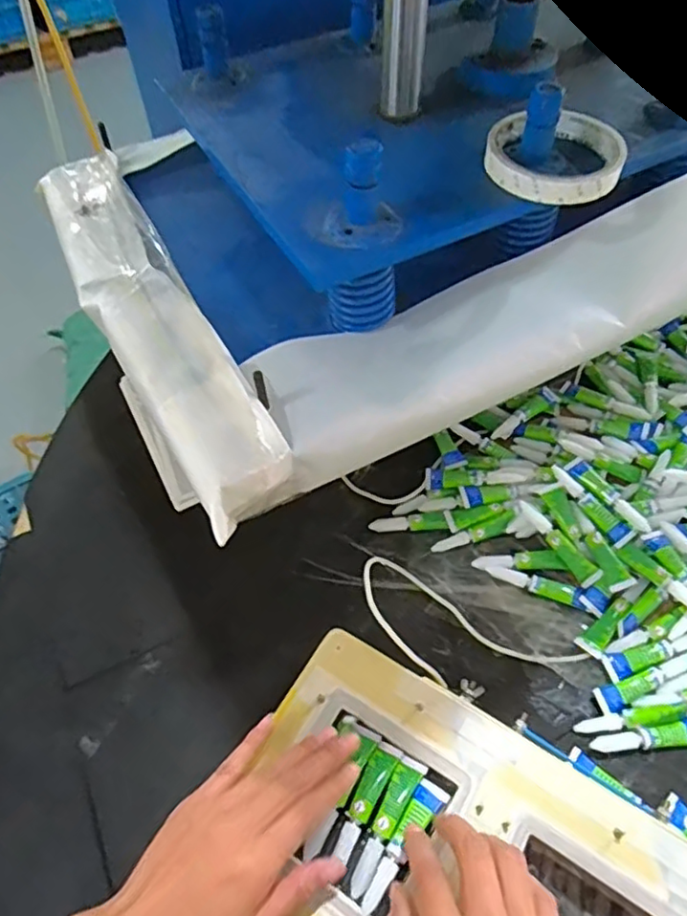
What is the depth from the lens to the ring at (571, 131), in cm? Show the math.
Opposite edges: (483, 157), (627, 156)
Actual span across the line of sight ≈ 9.7 cm
Span in the image = sqrt((627 - 483)^2 + (157 - 156)^2) = 144 px
Focal length ≈ 630 px
Distance = focal length * actual span / span in the image = 630 * 9.7 / 144 = 42.4 cm
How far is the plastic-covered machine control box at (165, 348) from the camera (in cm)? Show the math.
Opposite edges: (64, 164), (263, 511)
Actual span across the line of sight ≈ 30.4 cm
Span in the image = sqrt((263 - 64)^2 + (511 - 164)^2) = 400 px
Distance = focal length * actual span / span in the image = 630 * 30.4 / 400 = 47.9 cm
